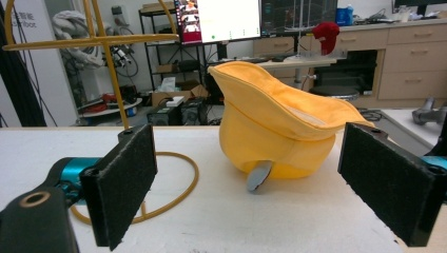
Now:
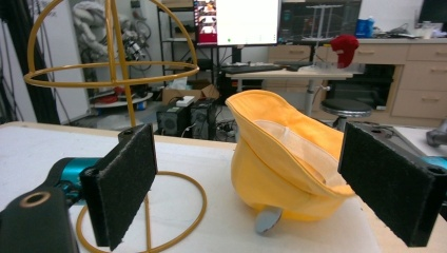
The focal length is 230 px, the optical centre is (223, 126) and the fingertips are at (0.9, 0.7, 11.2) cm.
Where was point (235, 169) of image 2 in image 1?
[223, 132]
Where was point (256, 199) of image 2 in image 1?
[245, 158]
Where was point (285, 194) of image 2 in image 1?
[271, 144]
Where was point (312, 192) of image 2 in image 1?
[297, 137]
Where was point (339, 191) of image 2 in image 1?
[326, 126]
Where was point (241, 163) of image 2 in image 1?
[228, 124]
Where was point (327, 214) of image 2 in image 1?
[315, 166]
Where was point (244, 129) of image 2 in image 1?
[226, 86]
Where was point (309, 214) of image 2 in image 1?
[296, 165]
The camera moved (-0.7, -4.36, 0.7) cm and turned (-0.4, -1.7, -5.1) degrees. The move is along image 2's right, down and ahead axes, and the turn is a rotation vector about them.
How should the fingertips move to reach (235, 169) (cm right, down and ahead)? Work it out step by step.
In image 1: (223, 132)
Lens distortion: small
With the camera's turn undone = (223, 132) rotated by (0.4, 1.7, 5.1) degrees = (229, 131)
Parallax in y = 131 - 169 = -38 px
Pixels from centre = 131 - 126 = 5 px
Depth = (focal length · move down - pixels from centre · move ahead) / parallax = (230 · (-4.36) - 5 · 0.7) / (-38) = (-1002.8 - 3.5) / (-38) = -1006.3 / (-38) = 26.5 cm
Right of the camera = (x - centre x) · depth / focal length = (235 - 223) · 26.5 / 230 = 1.4 cm
Down from the camera = (y - centre y) · depth / focal length = (169 - 126) · 26.5 / 230 = 5.0 cm
From the fingertips = (right, down, depth) - fingertips = (1.4, 5.0, 26.5) - (0.9, 0.7, 11.2) = (0.5, 4.3, 15.3) cm
Would the fingertips close on that exact spot? no
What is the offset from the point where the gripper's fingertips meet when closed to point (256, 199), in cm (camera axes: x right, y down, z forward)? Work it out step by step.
In image 1: (245, 158)
Lens distortion: small
With the camera's turn undone = (245, 158) rotated by (0.4, 1.7, 5.1) degrees = (249, 159)
Parallax in y = 159 - 199 = -40 px
Pixels from centre = 159 - 126 = 33 px
Depth = (focal length · move down - pixels from centre · move ahead) / parallax = (230 · (-4.36) - 33 · 0.7) / (-40) = (-1002.8 - 23.1) / (-40) = -1025.9 / (-40) = 25.6 cm
Right of the camera = (x - centre x) · depth / focal length = (256 - 223) · 25.6 / 230 = 3.7 cm
Down from the camera = (y - centre y) · depth / focal length = (199 - 126) · 25.6 / 230 = 8.1 cm
From the fingertips = (right, down, depth) - fingertips = (3.7, 8.1, 25.6) - (0.9, 0.7, 11.2) = (2.8, 7.4, 14.4) cm
Would the fingertips close on that exact spot? no
